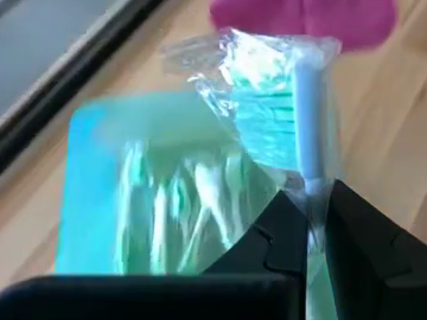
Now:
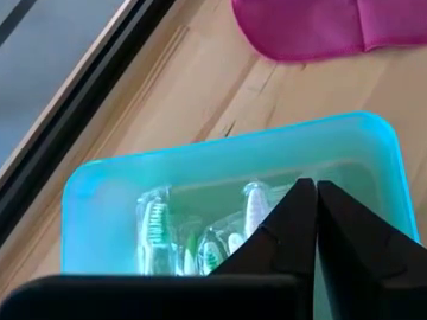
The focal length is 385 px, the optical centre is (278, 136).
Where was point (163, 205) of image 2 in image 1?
[142, 153]
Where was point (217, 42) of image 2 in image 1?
[194, 39]
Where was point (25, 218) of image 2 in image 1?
[13, 166]
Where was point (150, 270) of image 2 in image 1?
[127, 201]
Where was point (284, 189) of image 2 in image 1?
[241, 146]
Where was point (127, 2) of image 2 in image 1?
[122, 2]
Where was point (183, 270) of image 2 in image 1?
[156, 202]
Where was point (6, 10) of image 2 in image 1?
out of view
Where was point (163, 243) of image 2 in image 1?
[140, 181]
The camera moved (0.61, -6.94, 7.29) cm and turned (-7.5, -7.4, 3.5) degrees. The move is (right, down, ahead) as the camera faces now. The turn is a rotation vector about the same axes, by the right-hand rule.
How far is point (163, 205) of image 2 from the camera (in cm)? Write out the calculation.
Match in image 1: (142, 153)
Lens distortion: small
With the camera's turn undone = (142, 153) rotated by (7.5, 7.4, -3.5) degrees = (195, 109)
Parallax in y = 109 − 205 = -96 px
Pixels from centre = 109 − 136 = -27 px
Depth = (focal length × move down − pixels from centre × move ahead) / parallax = (385 × (-6.94) − (-27) × 7.29) / (-96) = (-2671.9 − (-196.83)) / (-96) = -2475.07 / (-96) = 25.8 cm
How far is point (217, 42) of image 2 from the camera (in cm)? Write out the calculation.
Match in image 1: (194, 39)
Lens distortion: small
With the camera's turn undone = (194, 39) rotated by (7.5, 7.4, -3.5) degrees = (235, -10)
Parallax in y = -10 − 42 = -52 px
Pixels from centre = -10 − 136 = -146 px
Depth = (focal length × move down − pixels from centre × move ahead) / parallax = (385 × (-6.94) − (-146) × 7.29) / (-52) = (-2671.9 − (-1064.34)) / (-52) = -1607.56 / (-52) = 30.9 cm
